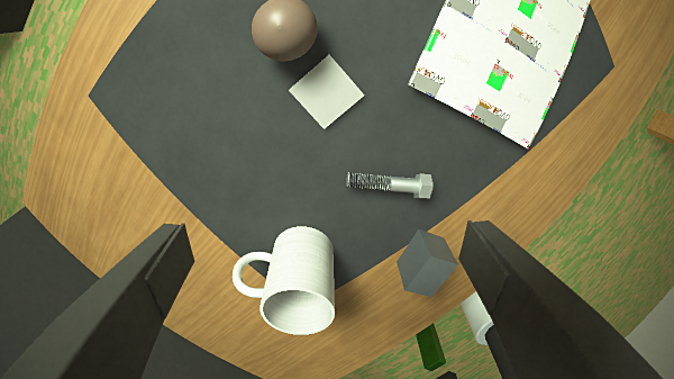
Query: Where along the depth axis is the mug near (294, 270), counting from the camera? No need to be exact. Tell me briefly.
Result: The depth is 11 in.
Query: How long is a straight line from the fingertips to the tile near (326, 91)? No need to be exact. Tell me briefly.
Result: Approximately 9 in.
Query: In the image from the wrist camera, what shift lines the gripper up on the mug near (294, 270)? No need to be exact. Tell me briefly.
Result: You'd go 1 in to the left and 6 in down.
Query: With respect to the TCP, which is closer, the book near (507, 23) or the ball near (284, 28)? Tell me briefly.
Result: Pretty sure it's the ball.
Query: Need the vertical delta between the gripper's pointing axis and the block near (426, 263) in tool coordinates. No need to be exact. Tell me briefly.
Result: Just 6 in down.
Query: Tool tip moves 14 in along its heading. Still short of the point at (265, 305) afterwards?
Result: No.
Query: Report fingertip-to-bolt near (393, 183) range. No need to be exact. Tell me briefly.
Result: I'd put it at 9 in.
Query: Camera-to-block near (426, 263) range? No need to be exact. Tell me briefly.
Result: 12 in, roughly.
